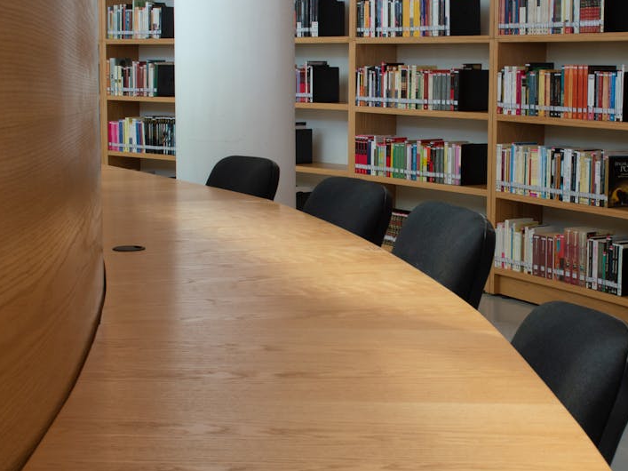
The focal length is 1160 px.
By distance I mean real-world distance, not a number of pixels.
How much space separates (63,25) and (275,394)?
0.54m

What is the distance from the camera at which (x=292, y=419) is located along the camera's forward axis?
1.41 metres

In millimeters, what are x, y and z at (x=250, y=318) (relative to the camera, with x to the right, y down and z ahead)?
(-106, 141, 1986)

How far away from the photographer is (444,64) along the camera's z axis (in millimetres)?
6629

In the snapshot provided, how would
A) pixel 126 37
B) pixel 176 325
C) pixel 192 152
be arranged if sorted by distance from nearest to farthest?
pixel 176 325
pixel 192 152
pixel 126 37

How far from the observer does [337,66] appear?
726cm

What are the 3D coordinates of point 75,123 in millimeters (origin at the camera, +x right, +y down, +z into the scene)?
(-322, -152, 1601)

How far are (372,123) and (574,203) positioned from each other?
1.76 m

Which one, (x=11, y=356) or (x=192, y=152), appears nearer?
(x=11, y=356)

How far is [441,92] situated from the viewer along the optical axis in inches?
246

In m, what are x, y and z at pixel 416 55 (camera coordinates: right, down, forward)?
(0.60, -1.06, 6.81)

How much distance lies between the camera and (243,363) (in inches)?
66.5

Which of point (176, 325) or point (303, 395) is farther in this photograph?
point (176, 325)

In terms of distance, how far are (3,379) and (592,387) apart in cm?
73

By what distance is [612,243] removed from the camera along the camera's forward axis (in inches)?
207

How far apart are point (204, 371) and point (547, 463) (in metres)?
0.58

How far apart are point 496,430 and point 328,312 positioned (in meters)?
0.71

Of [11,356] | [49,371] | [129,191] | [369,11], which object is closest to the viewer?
[11,356]

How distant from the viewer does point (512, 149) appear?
5848mm

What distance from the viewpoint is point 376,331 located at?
6.20ft

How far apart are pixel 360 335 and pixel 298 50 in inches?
230

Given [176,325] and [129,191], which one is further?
[129,191]

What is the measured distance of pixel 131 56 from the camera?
29.3 feet
